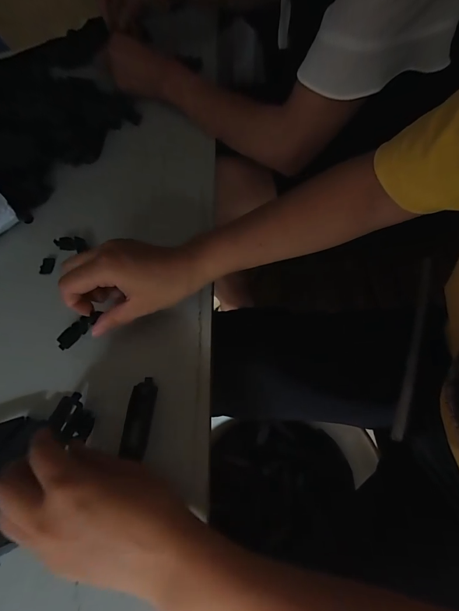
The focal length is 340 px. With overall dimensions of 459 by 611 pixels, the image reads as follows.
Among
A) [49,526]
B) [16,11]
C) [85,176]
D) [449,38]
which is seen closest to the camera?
[49,526]

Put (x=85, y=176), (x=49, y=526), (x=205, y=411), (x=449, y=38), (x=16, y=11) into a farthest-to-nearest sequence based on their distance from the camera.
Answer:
(x=16, y=11), (x=85, y=176), (x=449, y=38), (x=205, y=411), (x=49, y=526)

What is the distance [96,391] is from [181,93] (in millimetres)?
410

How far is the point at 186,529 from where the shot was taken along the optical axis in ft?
0.655

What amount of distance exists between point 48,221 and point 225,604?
1.363 feet

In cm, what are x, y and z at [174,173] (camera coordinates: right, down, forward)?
(-7.6, -18.0, 47.1)

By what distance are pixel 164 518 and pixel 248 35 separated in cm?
95.3

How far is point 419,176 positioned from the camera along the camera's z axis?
10.52 inches

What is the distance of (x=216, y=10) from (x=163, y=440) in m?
0.819

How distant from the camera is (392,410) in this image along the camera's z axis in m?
0.415

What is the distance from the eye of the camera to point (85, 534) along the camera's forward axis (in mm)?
188

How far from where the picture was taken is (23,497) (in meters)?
0.195

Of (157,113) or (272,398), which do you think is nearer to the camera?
(272,398)

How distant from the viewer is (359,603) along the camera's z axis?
0.609 feet

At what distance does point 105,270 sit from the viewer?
0.908ft

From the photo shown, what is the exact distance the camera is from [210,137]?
18.64 inches

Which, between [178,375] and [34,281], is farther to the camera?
[34,281]

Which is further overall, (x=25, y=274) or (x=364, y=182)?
(x=25, y=274)

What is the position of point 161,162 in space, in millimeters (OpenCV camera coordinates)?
(-94, -197, 474)

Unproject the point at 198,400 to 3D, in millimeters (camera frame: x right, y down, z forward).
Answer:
(-28, 86, 302)

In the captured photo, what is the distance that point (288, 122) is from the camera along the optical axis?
0.391m

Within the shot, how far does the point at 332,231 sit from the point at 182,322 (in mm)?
173

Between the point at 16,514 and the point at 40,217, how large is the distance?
1.115 ft
